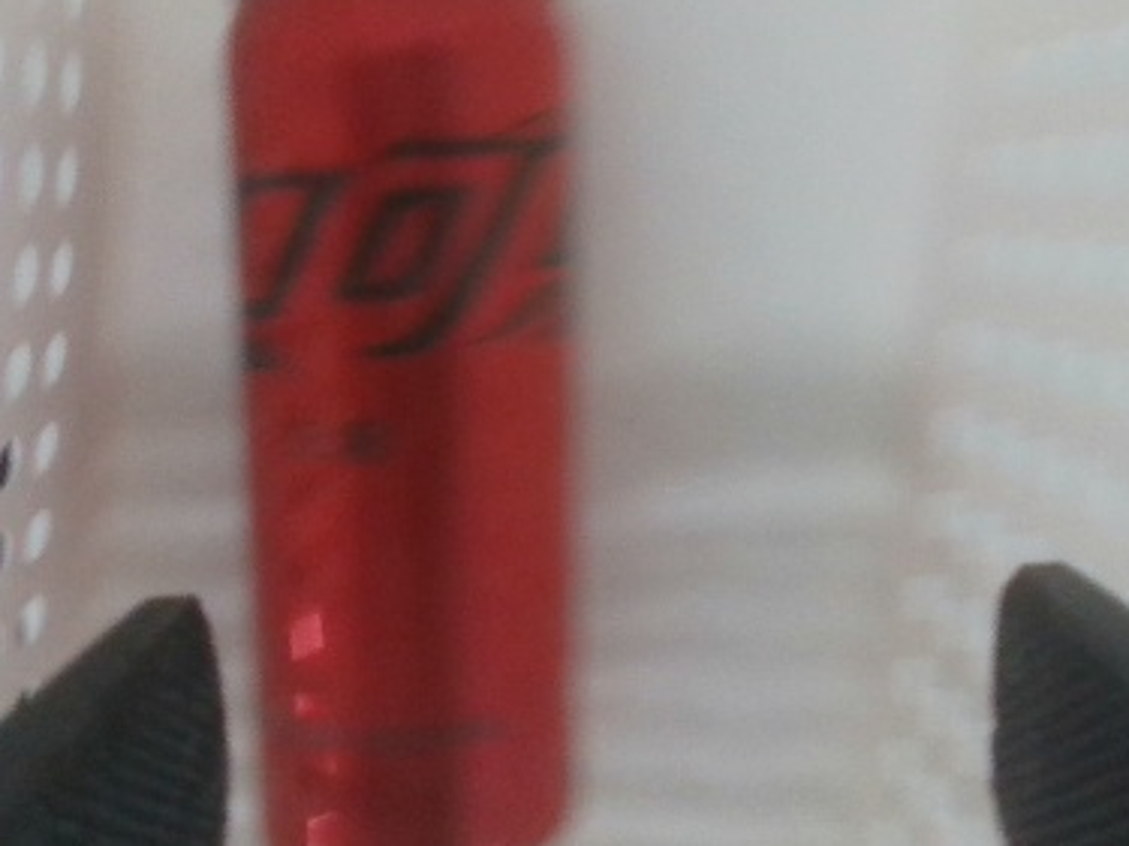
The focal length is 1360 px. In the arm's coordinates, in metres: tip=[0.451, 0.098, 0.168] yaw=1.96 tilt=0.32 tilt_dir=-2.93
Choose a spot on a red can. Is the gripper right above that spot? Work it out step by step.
Red can: pixel (404, 398)
Where the gripper would land: (564, 478)
Gap right in the image ≈ -0.023 m
Gap up in the image ≈ 0.019 m
Image right, in the arm's axes = (cos(yaw), sin(yaw)) = (cos(1.96), sin(1.96)) = (-0.379, 0.925)
Image up, in the arm's axes = (-sin(yaw), cos(yaw)) = (-0.925, -0.379)
Move = gap right × image right + gap up × image up = -0.023 × (-0.379, 0.925) + 0.019 × (-0.925, -0.379) = (-0.009, -0.028) m
Target = tip + move = (0.451, 0.098) + (-0.009, -0.028) = (0.442, 0.070) m
Distance to move = √((-0.009)² + (-0.028)²) = 0.029 m
Lined up (within 0.02 m)? 0.029 ≥ 0.02, so no
